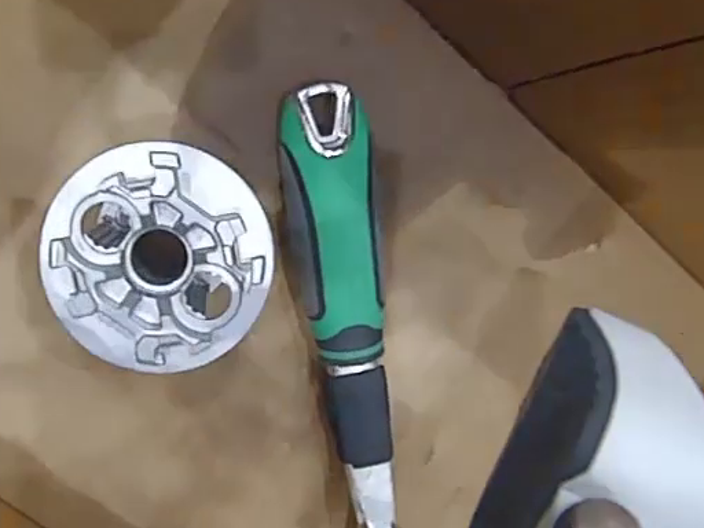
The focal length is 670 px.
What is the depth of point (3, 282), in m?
0.223
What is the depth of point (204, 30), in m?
0.207
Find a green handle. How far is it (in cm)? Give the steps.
Pixel: (323, 145)
Edges: (320, 84), (341, 364)
Apparent span = √((341 − 320)² + (364 − 84)²) = 281 px
True span ≈ 8.6 cm
Depth = focal length × true span ÷ apparent span = 670 × 8.6 ÷ 281 = 20.5 cm
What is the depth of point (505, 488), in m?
0.096
